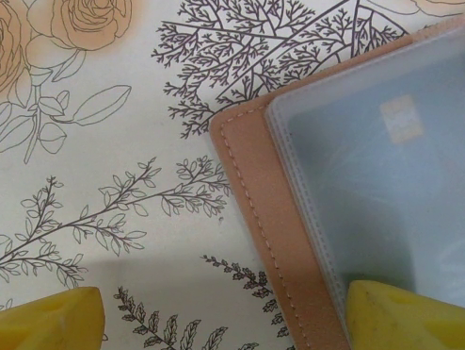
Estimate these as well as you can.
> How far to go forward till I'm level with the tan wallet?
0.028 meters
> Is the gripper going to be short of the flowered table cloth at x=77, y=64 even after moving 0.1 meters in the direction it points?
1. No 2. Yes
1
> How far do I need to slide sideways to line up with the tan wallet?
0.004 meters right
> Seen from my wrist camera, is the tan wallet above or below my line, and how far?
1. 0.035 meters down 2. 0.035 meters up
2
> Left of the end effector or right of it, where's the flowered table cloth?
1. left 2. right
1
